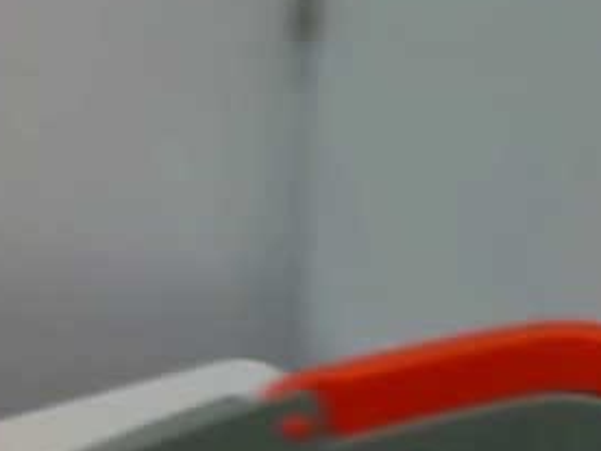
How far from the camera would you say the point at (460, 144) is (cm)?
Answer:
Approx. 60.4 centimetres
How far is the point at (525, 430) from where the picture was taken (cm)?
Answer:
Approx. 44.6 centimetres
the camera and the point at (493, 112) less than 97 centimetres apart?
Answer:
Yes
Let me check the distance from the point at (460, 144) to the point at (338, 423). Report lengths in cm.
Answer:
Approx. 22.7 centimetres
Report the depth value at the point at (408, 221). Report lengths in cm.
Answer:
Approx. 66.4 centimetres
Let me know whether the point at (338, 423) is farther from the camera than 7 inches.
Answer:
Yes
